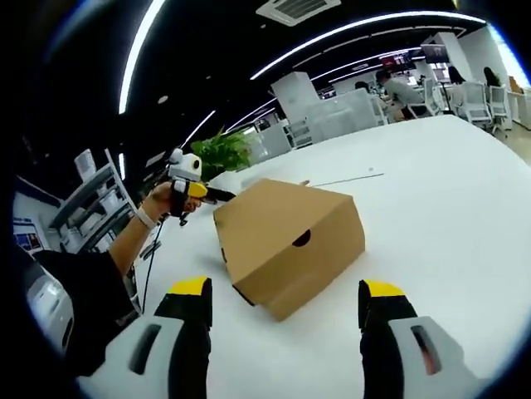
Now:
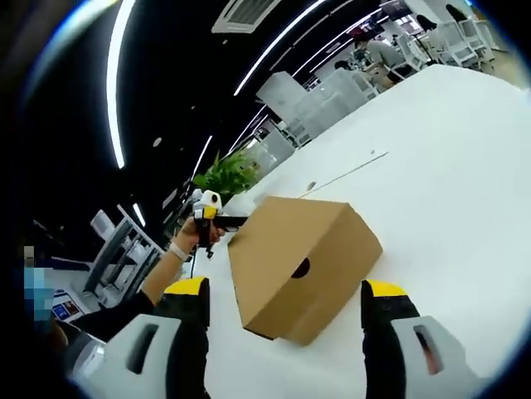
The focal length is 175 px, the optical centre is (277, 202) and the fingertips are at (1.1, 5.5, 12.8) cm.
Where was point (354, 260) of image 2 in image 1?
[343, 248]
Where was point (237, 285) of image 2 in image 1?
[225, 246]
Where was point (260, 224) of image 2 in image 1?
[253, 199]
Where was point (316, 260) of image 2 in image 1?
[315, 235]
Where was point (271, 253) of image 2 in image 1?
[268, 224]
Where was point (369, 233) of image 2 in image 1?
[360, 230]
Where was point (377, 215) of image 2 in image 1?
[365, 221]
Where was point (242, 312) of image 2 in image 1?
[231, 271]
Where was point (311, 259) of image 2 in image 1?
[312, 233]
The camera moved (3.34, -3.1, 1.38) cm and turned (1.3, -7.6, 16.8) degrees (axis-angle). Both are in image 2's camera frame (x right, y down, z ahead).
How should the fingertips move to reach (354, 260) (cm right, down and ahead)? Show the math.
Same point in image 1: (343, 248)
Lens distortion: too large to triangulate
Depth by eye ≈ 16.4 cm
Right of the camera ≈ 8.1 cm
Down from the camera ≈ 6.1 cm
Offset = (right, down, depth) - fingertips = (8.1, 6.1, 16.4) - (1.1, 5.5, 12.8) = (7.0, 0.6, 3.6) cm
Between the fingers? no
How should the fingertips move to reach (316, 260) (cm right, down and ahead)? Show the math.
Same point in image 1: (315, 235)
Lens distortion: small
Corrected for the turn = (315, 235) rotated by (-1.3, 7.6, -16.8) degrees = (349, 224)
Parallax in y = 224 - 260 = -36 px
Pixels from centre = 224 - 202 = 22 px
Depth = (focal length * move down - pixels from centre * move ahead) / parallax = (175 * (-3.1) - 22 * 1.38) / (-36) = (-542.5 - 30.36) / (-36) = -572.86 / (-36) = 15.9 cm
Right of the camera ≈ 3.7 cm
Down from the camera ≈ 5.5 cm
Offset = (right, down, depth) - fingertips = (3.7, 5.5, 15.9) - (1.1, 5.5, 12.8) = (2.6, 0.0, 3.1) cm
Between the fingers? no
